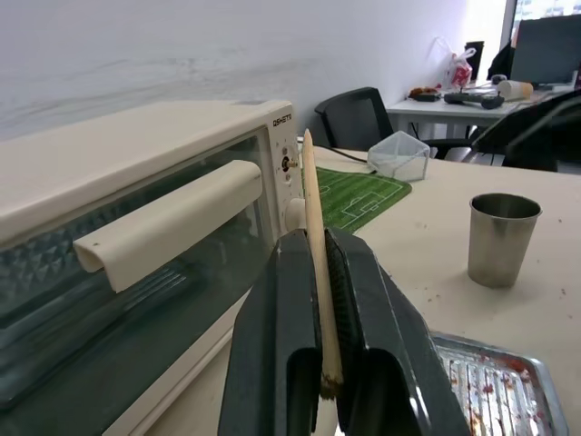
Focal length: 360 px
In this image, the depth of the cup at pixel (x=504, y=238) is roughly 333 millimeters.
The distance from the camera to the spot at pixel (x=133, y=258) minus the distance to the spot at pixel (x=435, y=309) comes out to -169 millimeters.
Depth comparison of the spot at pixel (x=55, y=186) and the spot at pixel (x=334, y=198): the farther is the spot at pixel (x=334, y=198).
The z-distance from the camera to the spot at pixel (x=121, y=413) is 228 millimeters.
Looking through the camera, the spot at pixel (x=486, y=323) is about 316 millimeters away.
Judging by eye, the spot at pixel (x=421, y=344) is 61 millimeters from the camera.
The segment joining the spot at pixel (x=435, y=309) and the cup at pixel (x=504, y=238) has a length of 93 millimeters.
